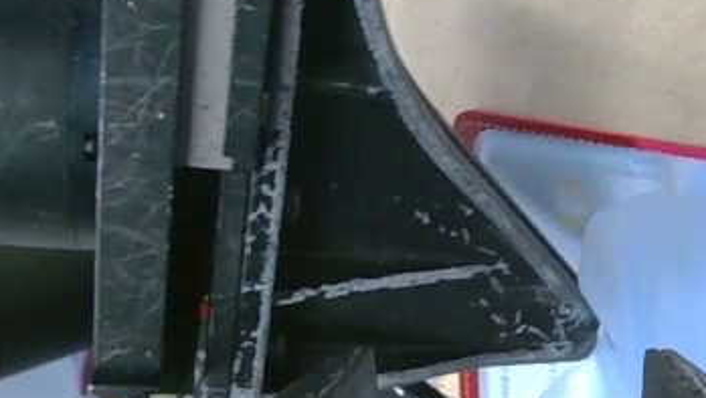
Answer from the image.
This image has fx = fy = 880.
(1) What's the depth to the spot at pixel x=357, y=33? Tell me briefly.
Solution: I'd estimate 14.8 cm.
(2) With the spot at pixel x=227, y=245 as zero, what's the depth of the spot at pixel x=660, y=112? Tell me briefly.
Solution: 4.8 cm more distance.
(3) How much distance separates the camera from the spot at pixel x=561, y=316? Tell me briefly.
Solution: The depth is 18.9 cm.
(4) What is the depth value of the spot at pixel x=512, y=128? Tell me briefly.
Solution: It's roughly 23.6 cm from the lens.
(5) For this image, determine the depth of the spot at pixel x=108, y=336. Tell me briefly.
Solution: The camera is 14.5 cm from the spot at pixel x=108, y=336.
